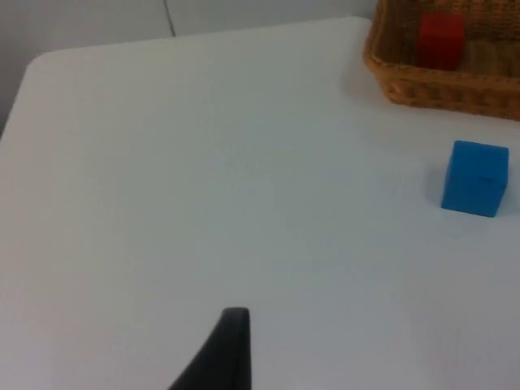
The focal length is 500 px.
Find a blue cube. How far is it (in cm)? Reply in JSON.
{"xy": [475, 178], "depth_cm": 45.1}
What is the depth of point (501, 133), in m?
0.554
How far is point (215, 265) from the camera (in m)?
0.470
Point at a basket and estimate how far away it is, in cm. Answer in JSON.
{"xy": [422, 85], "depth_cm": 54.7}
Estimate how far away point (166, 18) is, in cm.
70.4
